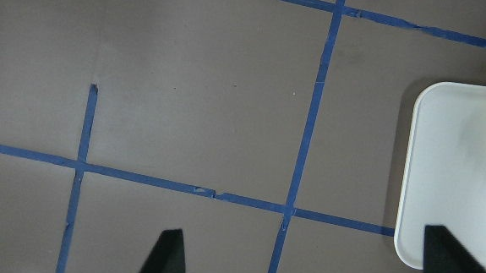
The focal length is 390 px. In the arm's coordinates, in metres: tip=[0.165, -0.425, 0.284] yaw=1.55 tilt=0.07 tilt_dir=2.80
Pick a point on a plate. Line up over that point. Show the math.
Plate: at (462, 184)
Going straight down, the gripper lands at: (278, 132)
Gap right in the picture ≈ 0.213 m
Gap up in the picture ≈ -0.068 m
Picture right, in the arm's axes = (cos(yaw), sin(yaw)) = (cos(1.55), sin(1.55)) = (0.021, 1.000)
Picture up, in the arm's axes = (-sin(yaw), cos(yaw)) = (-1.000, 0.021)
Move = gap right × picture right + gap up × picture up = 0.213 × (0.021, 1.000) + (-0.068) × (-1.000, 0.021) = (0.072, 0.212) m
Goal = tip + move = (0.165, -0.425) + (0.072, 0.212) = (0.237, -0.213) m
Length of the move = √(0.072² + 0.212²) = 0.224 m
Lined up to begin with (within 0.02 m)? 0.224 ≥ 0.02, so no
